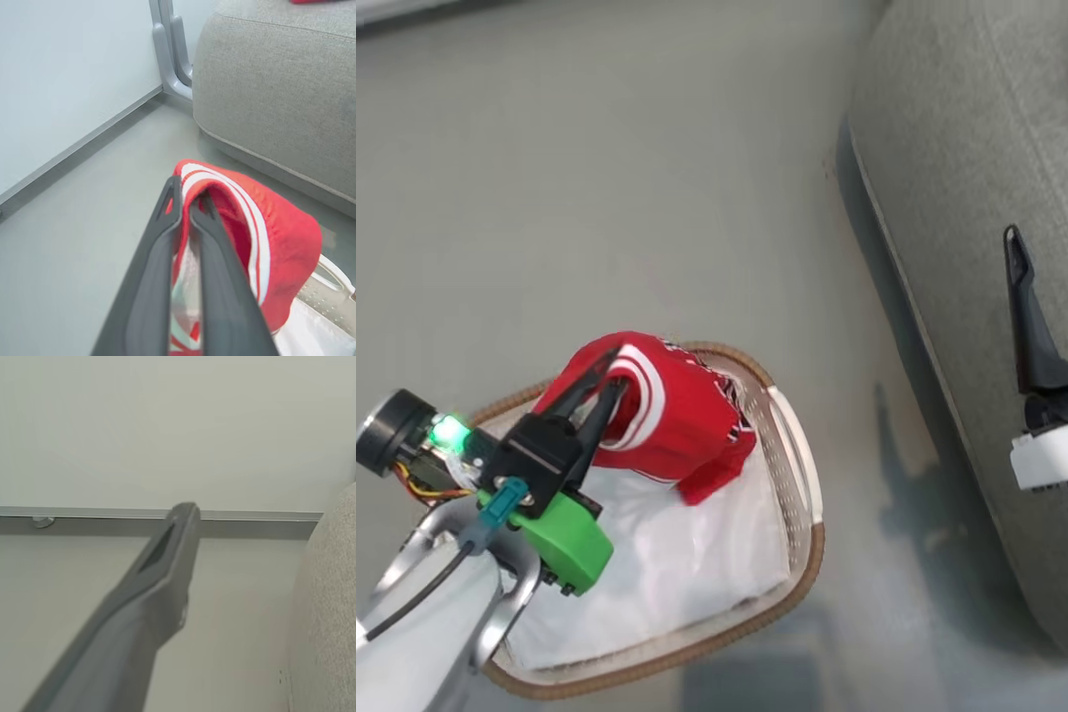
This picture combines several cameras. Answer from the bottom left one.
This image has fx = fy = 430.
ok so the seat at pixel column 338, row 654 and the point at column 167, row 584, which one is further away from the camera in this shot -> The seat at pixel column 338, row 654 sits farther back.
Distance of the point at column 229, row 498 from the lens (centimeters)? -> That's 69.0 centimeters.
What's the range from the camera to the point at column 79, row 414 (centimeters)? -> That's 63.9 centimeters.
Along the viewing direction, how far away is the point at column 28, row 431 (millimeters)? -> Its depth is about 670 millimeters.
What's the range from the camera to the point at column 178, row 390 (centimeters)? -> It's about 58.9 centimeters away.
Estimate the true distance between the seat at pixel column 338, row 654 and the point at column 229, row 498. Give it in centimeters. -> Looks like 45.3 centimeters.
